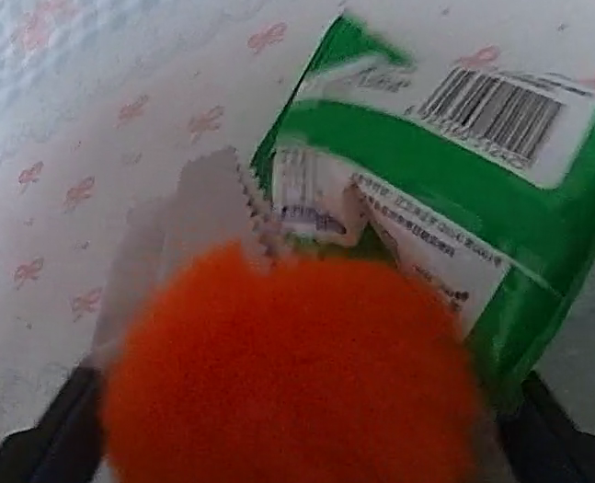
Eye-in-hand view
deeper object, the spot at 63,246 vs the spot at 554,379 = spot at 63,246
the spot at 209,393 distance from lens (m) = 0.094
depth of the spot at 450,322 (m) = 0.099
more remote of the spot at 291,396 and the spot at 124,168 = spot at 124,168
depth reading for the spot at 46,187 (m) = 0.227
